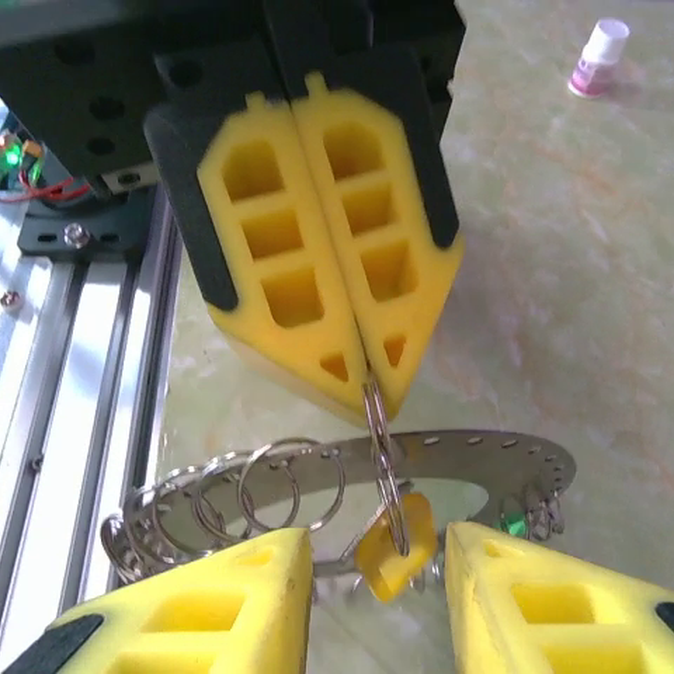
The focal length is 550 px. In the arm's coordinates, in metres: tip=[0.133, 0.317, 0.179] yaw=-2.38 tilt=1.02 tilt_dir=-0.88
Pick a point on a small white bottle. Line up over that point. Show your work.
Small white bottle: at (591, 80)
Going straight down, the gripper lands at: (369, 573)
Error right in the picture ≈ 0.192 m
Error up in the picture ≈ 0.384 m
Picture right, in the arm's axes = (cos(yaw), sin(yaw)) = (cos(-2.38), sin(-2.38)) = (-0.724, -0.690)
Picture up, in the arm's axes = (-sin(yaw), cos(yaw)) = (0.690, -0.724)
Move = error right * picture right + error up * picture up = 0.192 * (-0.724, -0.690) + 0.384 * (0.690, -0.724) = (0.126, -0.410) m
Target = tip + move = (0.133, 0.317) + (0.126, -0.410) = (0.259, -0.093) m
Distance to move = sqrt(0.126^2 + (-0.410)^2) = 0.429 m
Lined up before moving (within 0.02 m)? 0.429 >= 0.02, so no
